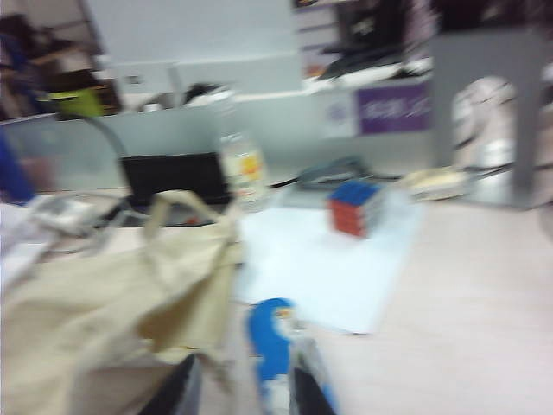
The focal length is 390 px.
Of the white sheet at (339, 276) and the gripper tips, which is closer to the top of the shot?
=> the white sheet at (339, 276)
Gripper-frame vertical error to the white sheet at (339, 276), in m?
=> down: 0.26 metres
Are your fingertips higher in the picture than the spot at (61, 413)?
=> yes
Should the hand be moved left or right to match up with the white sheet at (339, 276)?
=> right
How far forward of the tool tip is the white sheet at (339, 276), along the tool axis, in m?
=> 0.33 metres
